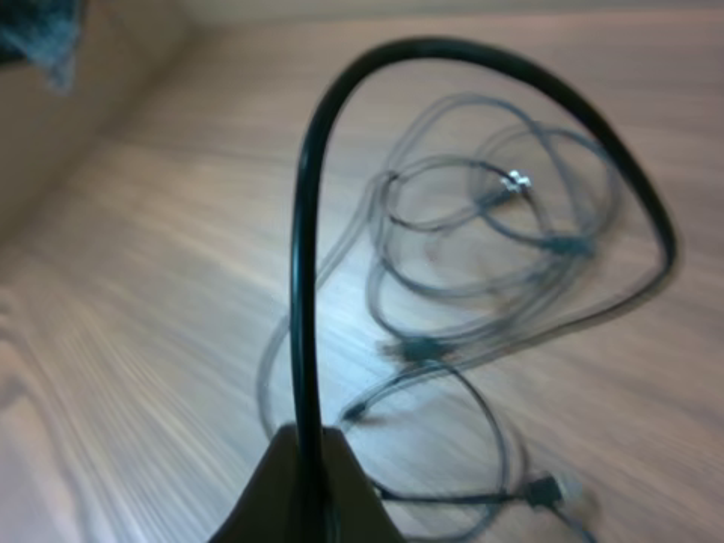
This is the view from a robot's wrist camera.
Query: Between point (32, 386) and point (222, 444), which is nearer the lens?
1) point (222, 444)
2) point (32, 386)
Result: 1
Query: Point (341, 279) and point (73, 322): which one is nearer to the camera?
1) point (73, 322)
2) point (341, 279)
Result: 2
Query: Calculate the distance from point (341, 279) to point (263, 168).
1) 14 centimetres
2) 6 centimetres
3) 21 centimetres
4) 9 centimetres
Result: 3
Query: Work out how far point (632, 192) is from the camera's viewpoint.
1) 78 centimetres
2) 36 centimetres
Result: 2
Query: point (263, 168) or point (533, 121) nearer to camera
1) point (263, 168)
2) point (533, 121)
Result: 2
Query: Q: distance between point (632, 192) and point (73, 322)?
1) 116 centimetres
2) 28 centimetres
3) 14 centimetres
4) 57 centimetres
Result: 4
